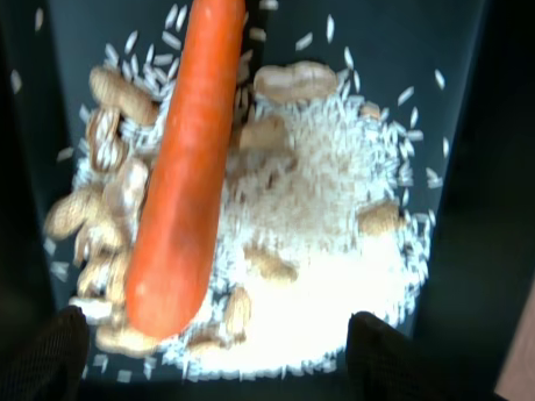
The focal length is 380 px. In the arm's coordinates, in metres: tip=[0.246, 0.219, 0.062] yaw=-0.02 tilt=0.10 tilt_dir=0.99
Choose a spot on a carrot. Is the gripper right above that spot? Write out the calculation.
Carrot: pixel (177, 234)
Where the gripper would land: (209, 248)
Error right in the image ~ -0.010 m
Error up in the image ~ 0.007 m
Image right, in the arm's axes = (cos(yaw), sin(yaw)) = (cos(-0.02), sin(-0.02)) = (1.000, -0.020)
Image up, in the arm's axes = (-sin(yaw), cos(yaw)) = (0.020, 1.000)
Move = error right * image right + error up * image up = -0.010 * (1.000, -0.020) + 0.007 * (0.020, 1.000) = (-0.010, 0.007) m
Goal = tip + move = (0.246, 0.219) + (-0.010, 0.007) = (0.236, 0.226) m
Length of the move = sqrt((-0.010)**2 + 0.007**2) = 0.012 m
Lined up (within 0.02 m)? 0.012 < 0.02, so yes
